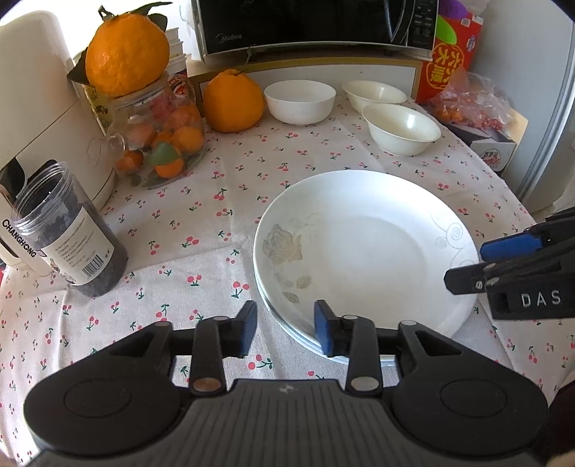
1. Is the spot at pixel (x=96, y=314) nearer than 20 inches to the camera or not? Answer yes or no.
yes
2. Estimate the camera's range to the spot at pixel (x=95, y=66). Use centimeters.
approx. 17.0 centimeters
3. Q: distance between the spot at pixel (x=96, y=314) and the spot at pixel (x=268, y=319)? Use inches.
approx. 6.7 inches
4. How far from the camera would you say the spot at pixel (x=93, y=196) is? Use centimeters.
approx. 26.5 centimeters
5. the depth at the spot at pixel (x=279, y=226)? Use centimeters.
approx. 20.6 centimeters
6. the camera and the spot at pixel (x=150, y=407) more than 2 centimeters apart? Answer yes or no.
yes
